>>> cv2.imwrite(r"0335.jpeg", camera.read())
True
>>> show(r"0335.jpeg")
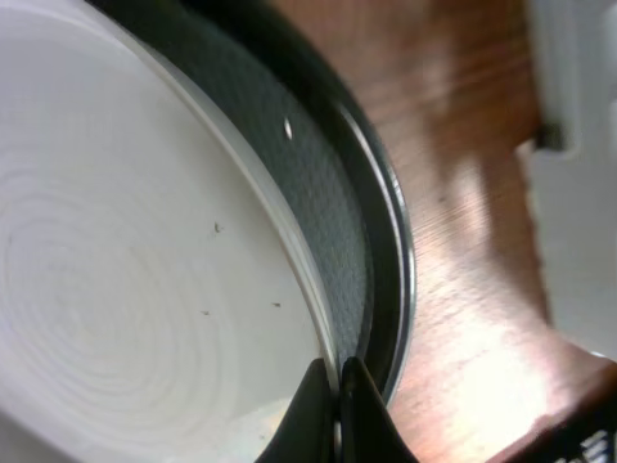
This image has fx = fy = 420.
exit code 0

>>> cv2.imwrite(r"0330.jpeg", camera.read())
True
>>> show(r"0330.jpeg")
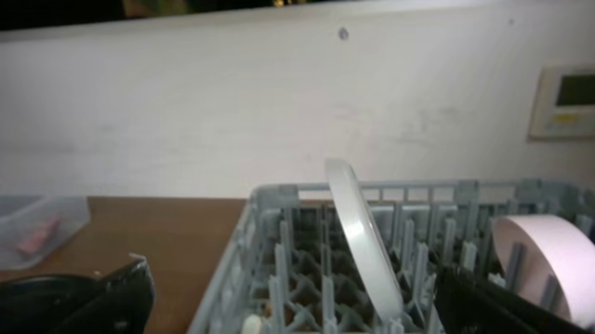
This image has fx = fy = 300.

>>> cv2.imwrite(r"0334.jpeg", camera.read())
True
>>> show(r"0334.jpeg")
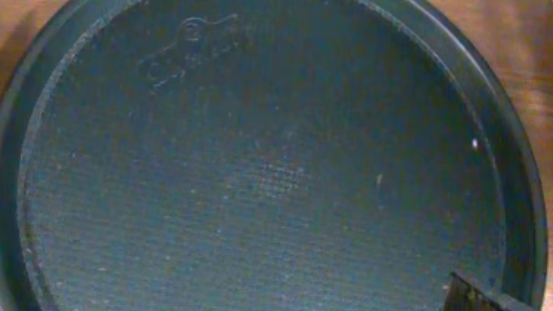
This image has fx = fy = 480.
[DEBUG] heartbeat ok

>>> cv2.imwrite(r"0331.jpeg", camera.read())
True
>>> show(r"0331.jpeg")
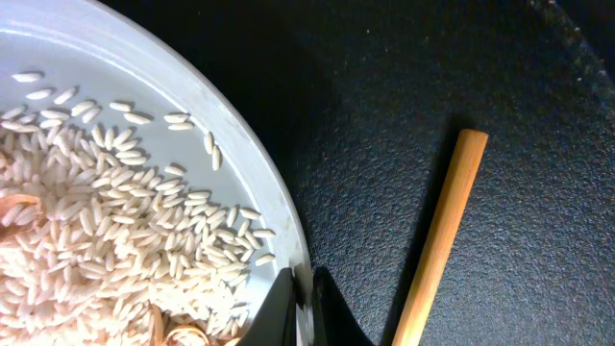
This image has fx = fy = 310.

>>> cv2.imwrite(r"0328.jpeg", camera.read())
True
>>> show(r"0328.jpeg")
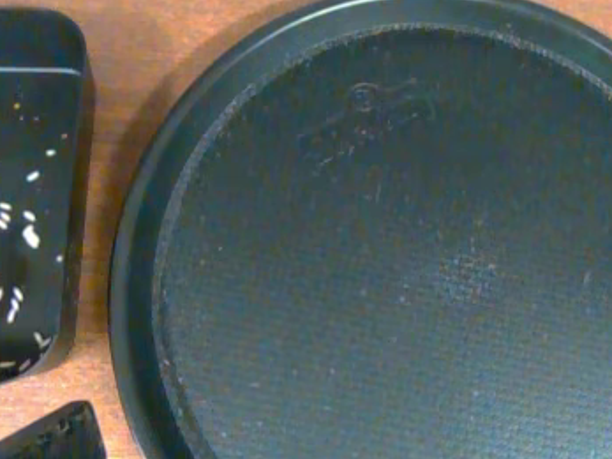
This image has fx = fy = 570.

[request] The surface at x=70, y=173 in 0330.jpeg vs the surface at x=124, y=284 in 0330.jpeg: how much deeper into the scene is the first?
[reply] ~26.0 in
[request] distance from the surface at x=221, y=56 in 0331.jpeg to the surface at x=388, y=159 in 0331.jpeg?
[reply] ~2.3 in
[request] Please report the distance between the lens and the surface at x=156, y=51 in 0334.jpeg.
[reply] ~12.9 in
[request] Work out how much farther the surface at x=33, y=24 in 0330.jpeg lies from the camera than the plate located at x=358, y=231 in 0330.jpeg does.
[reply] ~15.1 in
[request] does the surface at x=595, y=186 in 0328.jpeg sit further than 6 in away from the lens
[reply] yes
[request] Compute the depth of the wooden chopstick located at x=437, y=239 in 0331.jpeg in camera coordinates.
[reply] ~3.9 in
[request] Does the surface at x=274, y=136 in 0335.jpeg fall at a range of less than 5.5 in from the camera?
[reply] no
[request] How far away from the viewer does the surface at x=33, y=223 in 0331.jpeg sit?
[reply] ~3.2 in
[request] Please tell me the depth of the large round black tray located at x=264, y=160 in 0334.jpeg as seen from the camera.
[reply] ~12.9 in
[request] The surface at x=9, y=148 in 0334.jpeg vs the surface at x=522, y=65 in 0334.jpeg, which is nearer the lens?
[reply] the surface at x=9, y=148 in 0334.jpeg
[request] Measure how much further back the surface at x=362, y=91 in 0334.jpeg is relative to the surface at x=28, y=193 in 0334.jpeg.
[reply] ~3.4 in
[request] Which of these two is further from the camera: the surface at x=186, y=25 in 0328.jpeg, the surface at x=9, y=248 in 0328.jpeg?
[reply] the surface at x=186, y=25 in 0328.jpeg
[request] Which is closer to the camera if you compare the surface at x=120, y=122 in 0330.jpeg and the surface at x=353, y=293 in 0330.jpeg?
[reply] the surface at x=353, y=293 in 0330.jpeg
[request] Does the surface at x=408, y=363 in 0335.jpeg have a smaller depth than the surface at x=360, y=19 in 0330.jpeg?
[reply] yes
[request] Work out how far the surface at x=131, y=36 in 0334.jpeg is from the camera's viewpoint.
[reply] ~12.8 in
